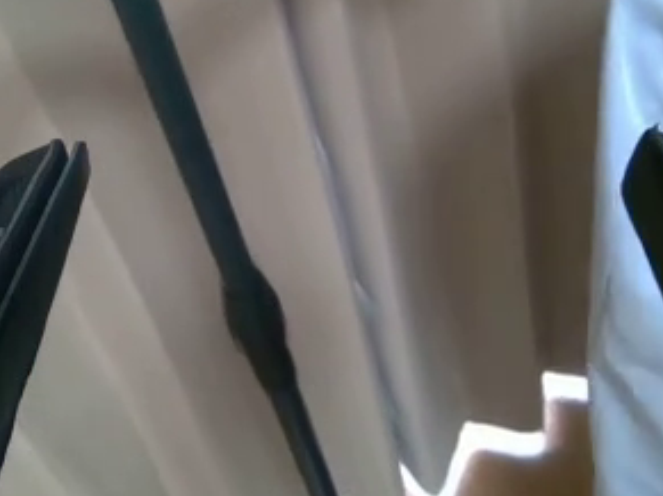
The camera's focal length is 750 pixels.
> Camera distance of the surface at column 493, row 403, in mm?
Roughly 1191 mm.
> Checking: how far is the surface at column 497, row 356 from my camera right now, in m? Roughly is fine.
Roughly 1.10 m.
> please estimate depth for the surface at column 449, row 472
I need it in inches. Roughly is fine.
Roughly 47 in.
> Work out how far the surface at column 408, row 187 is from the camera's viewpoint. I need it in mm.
Roughly 790 mm.
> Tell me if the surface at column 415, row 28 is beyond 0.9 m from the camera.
No.
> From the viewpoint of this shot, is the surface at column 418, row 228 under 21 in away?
No.
